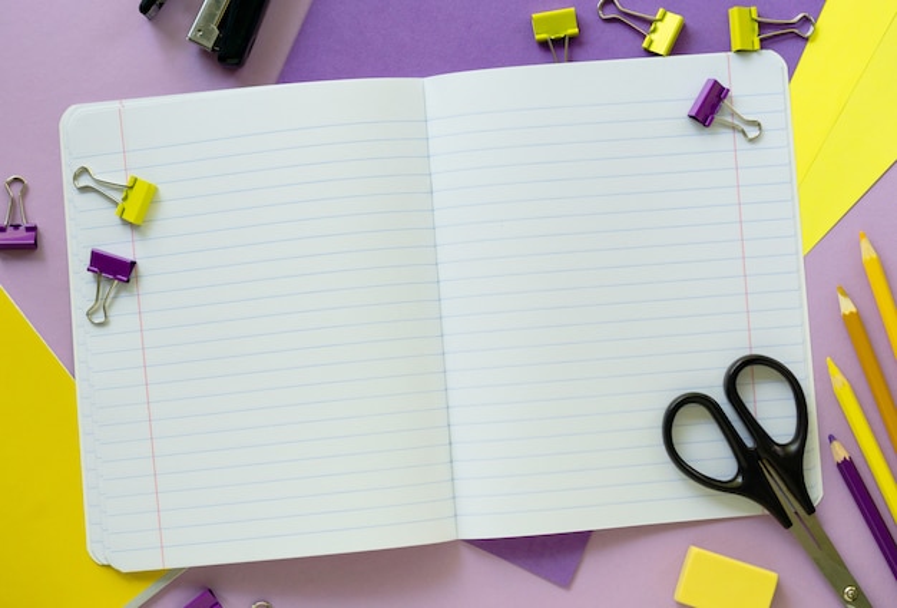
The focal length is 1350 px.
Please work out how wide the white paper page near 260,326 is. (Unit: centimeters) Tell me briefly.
Maybe 16.2 centimetres.
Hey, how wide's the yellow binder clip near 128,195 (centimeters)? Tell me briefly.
1.8 centimetres, roughly.
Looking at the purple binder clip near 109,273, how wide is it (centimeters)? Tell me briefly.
Looks like 1.9 centimetres.
